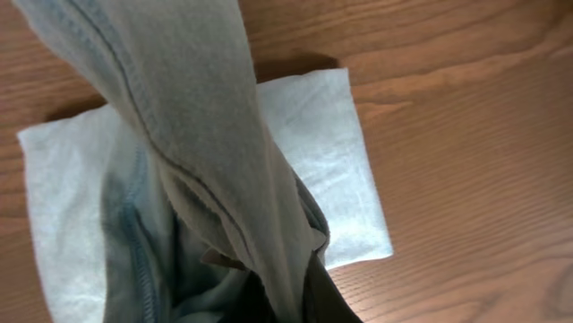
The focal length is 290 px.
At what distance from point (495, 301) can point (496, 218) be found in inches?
2.86

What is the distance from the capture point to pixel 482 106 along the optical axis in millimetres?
249

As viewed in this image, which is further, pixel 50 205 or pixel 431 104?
pixel 431 104

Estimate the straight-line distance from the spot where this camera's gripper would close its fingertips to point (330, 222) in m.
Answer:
0.14

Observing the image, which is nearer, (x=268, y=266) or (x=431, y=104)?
(x=268, y=266)

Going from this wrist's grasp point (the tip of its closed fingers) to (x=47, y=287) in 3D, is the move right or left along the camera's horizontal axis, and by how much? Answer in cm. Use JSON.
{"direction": "left", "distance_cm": 16.5}

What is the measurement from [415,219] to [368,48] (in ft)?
0.48

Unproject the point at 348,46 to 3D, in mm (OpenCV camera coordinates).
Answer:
(48, -93, 235)

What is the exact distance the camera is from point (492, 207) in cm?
25.1

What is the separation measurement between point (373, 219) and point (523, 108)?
16.8 cm

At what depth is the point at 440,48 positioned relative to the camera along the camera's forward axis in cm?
24.5

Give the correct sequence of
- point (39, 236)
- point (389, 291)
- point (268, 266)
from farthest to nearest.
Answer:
point (389, 291)
point (39, 236)
point (268, 266)

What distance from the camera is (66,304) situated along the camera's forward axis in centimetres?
19.9

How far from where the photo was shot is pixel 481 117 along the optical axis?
249mm

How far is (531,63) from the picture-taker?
0.26 m

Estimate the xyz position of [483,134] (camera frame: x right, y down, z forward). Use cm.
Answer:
(16.9, -2.4, 25.0)

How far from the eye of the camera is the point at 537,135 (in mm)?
256

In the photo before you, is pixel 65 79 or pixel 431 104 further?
pixel 431 104

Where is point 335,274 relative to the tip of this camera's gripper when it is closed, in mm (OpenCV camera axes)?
(38, 57, 138)

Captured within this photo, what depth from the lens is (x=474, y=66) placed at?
0.25 metres

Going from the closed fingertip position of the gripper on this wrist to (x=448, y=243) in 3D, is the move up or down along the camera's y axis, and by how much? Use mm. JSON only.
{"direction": "down", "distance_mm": 36}

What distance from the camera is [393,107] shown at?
23.9cm

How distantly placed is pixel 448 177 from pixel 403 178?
1.60 inches

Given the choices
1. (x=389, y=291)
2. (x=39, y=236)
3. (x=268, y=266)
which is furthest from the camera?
(x=389, y=291)

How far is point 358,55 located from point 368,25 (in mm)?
26

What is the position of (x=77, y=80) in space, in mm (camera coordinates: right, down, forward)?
(-155, -59, 210)

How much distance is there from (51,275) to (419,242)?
0.28m
